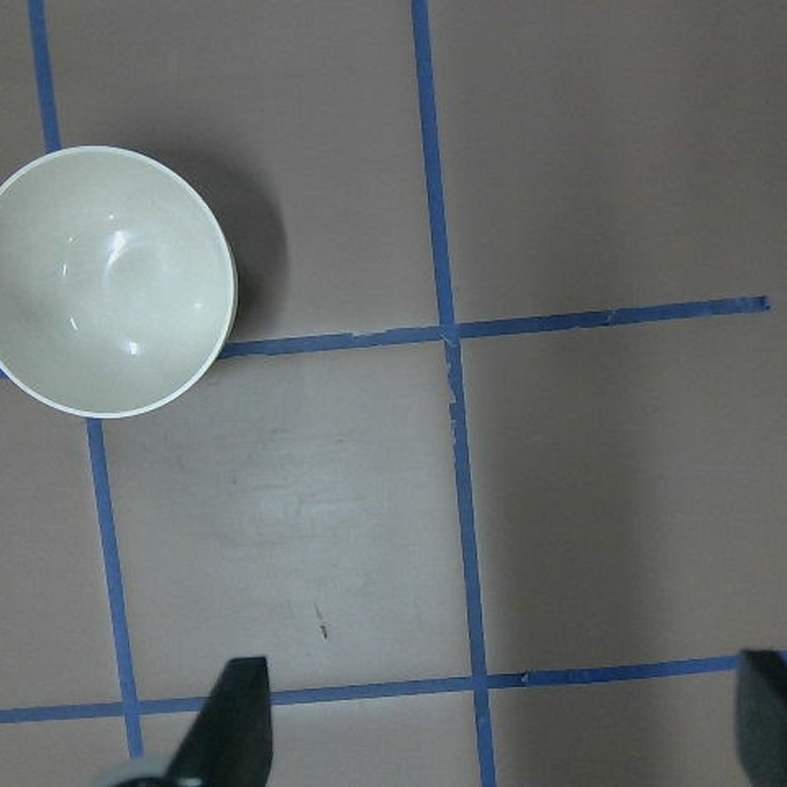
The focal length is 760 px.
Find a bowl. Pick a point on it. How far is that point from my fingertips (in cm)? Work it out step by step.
Where the fingertips would meet: pixel (497, 669), depth ≈ 16.0 cm
Bowl: pixel (104, 282), depth ≈ 49.5 cm
Ahead = object depth - fingertip depth = 49.5 - 16.0 = 33.5 cm
Right of the fingertips ≈ -23.0 cm
Down from the fingertips ≈ -13.2 cm
Distance = sqrt(ahead^2 + right^2 + down^2) = sqrt(33.5^2 + (-23.0)^2 + (-13.2)^2) = 42.7 cm
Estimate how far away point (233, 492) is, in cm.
50.8
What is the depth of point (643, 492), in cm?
50.4
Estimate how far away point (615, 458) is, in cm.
50.2
